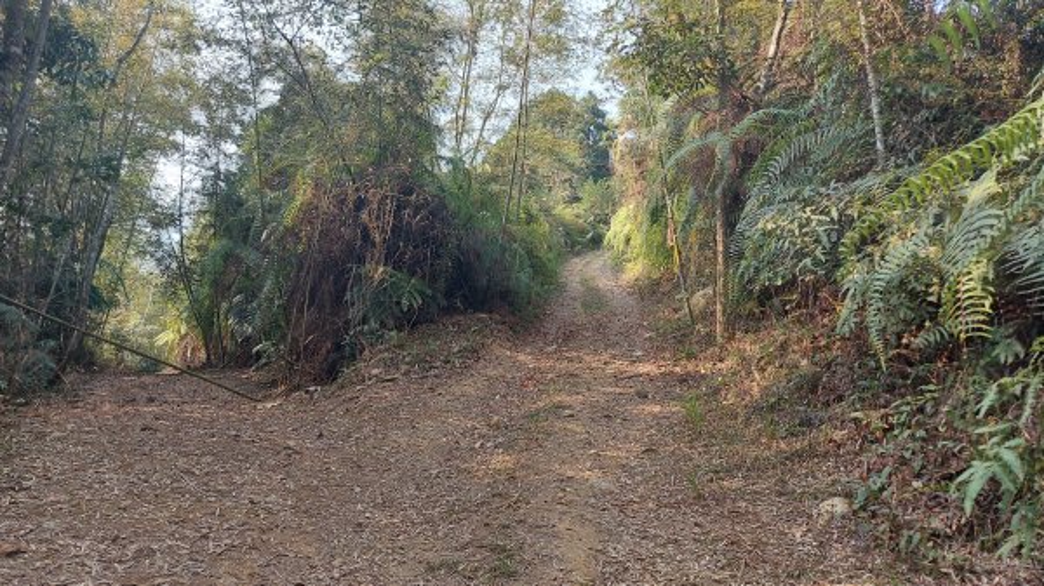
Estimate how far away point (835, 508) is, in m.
3.955
